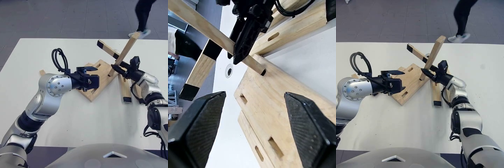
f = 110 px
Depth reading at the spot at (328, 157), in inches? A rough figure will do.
3
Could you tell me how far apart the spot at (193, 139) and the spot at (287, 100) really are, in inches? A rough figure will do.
3
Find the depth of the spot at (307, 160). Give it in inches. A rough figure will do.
4
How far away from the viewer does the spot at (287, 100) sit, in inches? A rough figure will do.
4
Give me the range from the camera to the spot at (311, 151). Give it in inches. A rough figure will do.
3
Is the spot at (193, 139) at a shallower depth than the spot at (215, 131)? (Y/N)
Y
